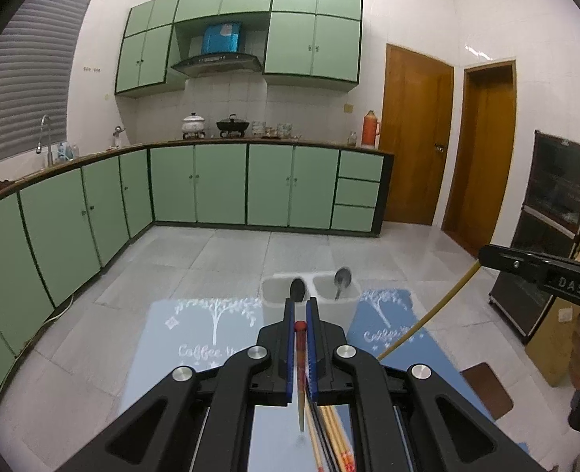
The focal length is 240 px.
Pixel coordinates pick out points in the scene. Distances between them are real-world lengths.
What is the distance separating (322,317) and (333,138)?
2261 mm

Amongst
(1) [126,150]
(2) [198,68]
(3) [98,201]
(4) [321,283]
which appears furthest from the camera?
(2) [198,68]

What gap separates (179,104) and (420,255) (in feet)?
9.234

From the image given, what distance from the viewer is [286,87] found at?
207.7 cm

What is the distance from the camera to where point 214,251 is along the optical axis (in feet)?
5.720

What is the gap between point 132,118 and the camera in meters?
2.069

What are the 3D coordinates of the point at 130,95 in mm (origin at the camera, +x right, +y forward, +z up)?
(-1700, 1813, 1488)

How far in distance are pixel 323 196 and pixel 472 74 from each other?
231.1 centimetres

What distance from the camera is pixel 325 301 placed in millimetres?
337

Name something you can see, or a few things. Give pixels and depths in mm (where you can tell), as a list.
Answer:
- white two-compartment holder [274, 295]: 383 mm
- brown coaster [487, 388]
- black spoon [298, 288]
- metal spoon [342, 280]: 398 mm
- red-ended chopstick [301, 363]

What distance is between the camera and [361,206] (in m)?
2.012

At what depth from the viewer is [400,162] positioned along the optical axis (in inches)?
93.05

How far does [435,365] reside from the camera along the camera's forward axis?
0.343m

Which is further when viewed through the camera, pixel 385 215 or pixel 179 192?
pixel 385 215

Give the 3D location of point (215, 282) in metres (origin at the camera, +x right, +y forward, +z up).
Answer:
(-0.450, 1.398, -0.278)

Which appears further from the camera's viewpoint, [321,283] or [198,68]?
[198,68]

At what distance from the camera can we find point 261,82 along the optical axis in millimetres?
2056

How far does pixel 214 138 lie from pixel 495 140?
2.703 metres
